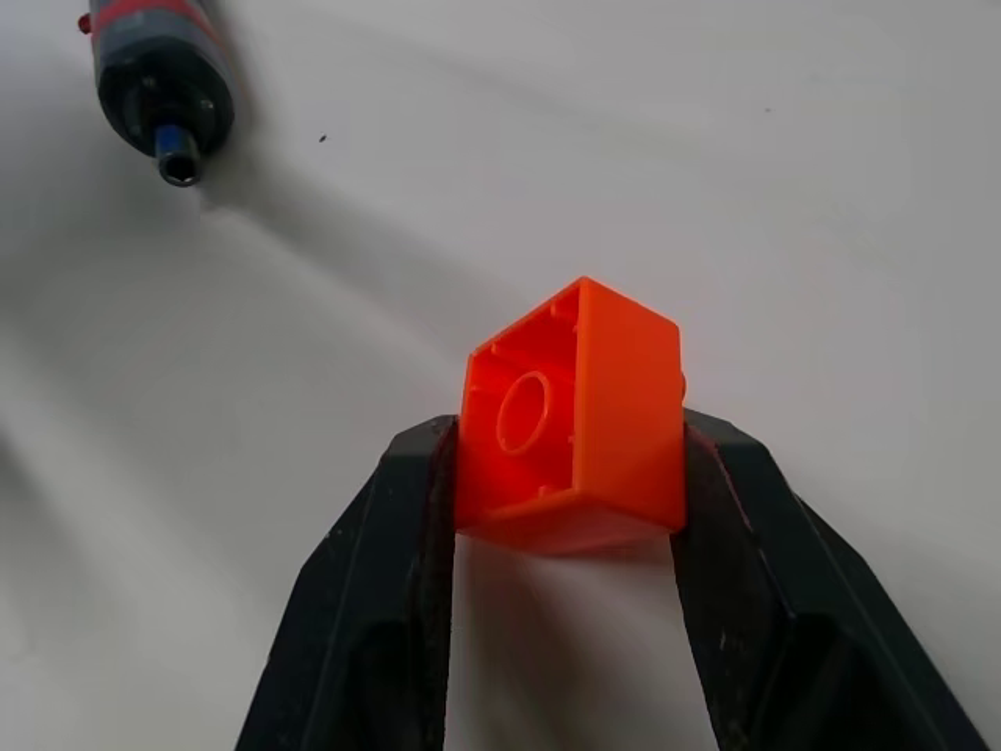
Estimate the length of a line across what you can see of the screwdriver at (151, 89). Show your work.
Actual size ~ 3.6 cm
Edges: (101, 102), (230, 71)
Size in the image = sqrt((230 - 101)**2 + (102 - 71)**2) = 133 px
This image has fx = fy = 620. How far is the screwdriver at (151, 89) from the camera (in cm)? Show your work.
Depth = focal length * actual size / size in the image = 620 * 3.6 / 133 = 16.8 cm
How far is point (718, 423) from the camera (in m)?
0.087
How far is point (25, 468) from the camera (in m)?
0.138
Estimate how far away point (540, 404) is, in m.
0.090
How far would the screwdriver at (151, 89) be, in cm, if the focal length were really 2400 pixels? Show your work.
Depth = focal length * actual size / size in the image = 2400 * 3.6 / 133 = 65.0 cm
